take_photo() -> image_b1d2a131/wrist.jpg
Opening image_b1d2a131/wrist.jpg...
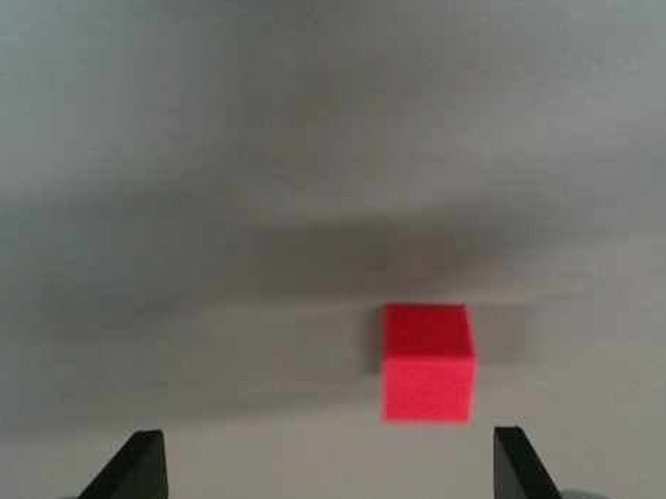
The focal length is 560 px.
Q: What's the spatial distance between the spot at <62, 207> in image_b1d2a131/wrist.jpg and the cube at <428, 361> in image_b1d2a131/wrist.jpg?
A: 157 millimeters.
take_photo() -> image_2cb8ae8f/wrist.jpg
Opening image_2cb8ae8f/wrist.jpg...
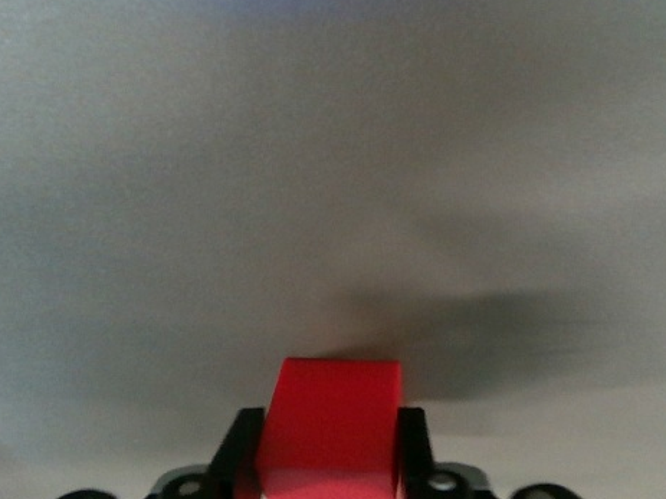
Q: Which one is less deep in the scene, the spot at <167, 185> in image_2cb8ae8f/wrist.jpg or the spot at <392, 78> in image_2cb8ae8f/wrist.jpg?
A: The spot at <392, 78> in image_2cb8ae8f/wrist.jpg.
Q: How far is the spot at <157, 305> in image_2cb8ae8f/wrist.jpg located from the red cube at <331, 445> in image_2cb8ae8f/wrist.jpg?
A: 64 millimeters.
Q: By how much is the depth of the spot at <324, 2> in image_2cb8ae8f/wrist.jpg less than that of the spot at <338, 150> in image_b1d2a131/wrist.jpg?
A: 100 millimeters.
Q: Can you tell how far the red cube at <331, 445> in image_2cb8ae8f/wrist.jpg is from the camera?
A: 143 millimeters.
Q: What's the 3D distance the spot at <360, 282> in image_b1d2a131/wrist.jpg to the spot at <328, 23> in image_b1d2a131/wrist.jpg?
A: 104 millimeters.
